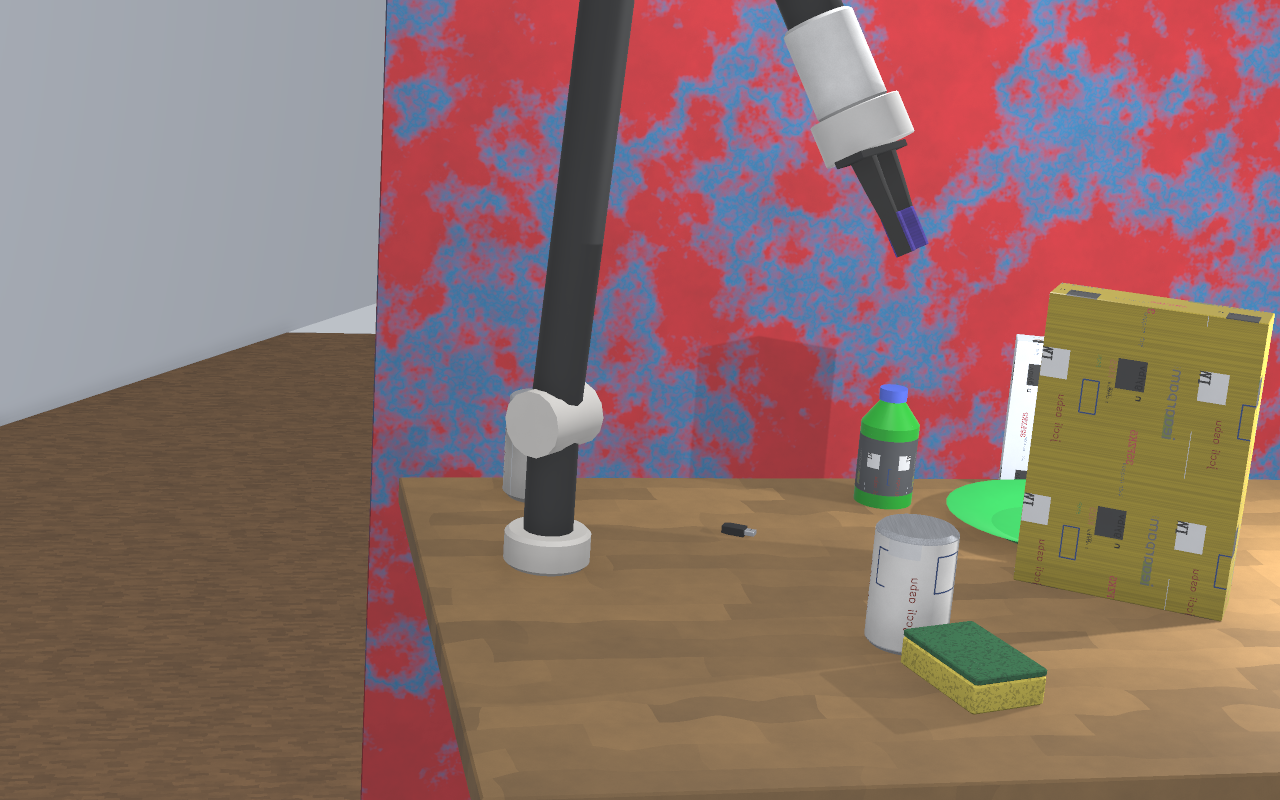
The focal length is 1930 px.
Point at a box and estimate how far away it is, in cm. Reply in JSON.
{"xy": [1142, 448], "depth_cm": 182.5}
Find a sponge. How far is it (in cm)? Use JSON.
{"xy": [973, 667], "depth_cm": 160.2}
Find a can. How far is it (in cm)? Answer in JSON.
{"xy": [910, 577], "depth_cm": 167.6}
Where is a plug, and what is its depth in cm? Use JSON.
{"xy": [737, 530], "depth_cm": 197.1}
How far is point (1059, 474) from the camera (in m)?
1.862
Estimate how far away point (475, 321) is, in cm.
231.4
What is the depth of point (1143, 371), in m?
1.809
